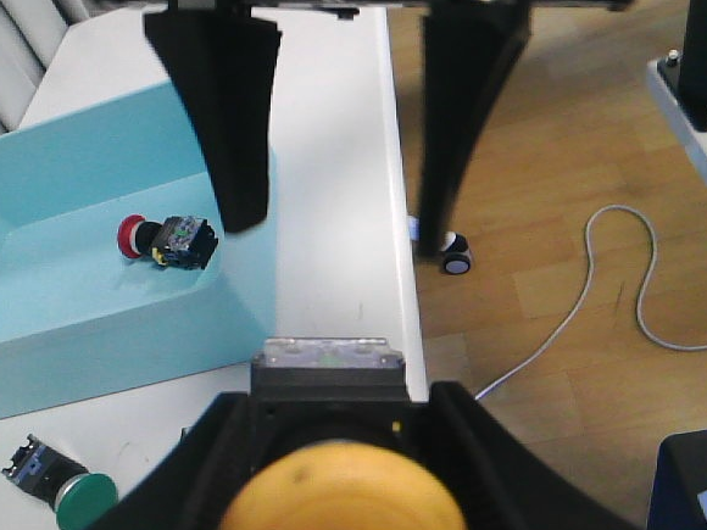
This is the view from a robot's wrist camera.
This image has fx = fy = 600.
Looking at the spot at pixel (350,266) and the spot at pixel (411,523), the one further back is the spot at pixel (350,266).
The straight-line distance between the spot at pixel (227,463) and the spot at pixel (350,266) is 35.3cm.
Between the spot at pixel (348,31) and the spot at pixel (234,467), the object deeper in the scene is the spot at pixel (348,31).
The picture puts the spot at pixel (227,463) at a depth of 8.7cm.
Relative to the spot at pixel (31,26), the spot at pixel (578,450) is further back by 29.5cm.
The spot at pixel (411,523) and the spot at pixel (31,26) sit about 83.6cm from each other.
